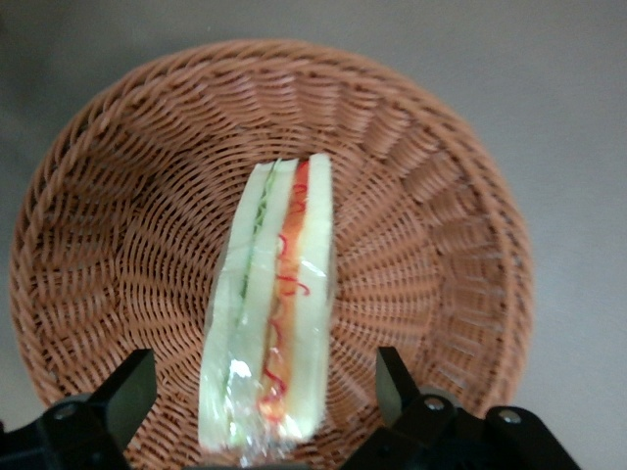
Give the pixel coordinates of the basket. (118, 235)
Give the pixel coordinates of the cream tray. not in frame
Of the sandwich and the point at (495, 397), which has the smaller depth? the sandwich
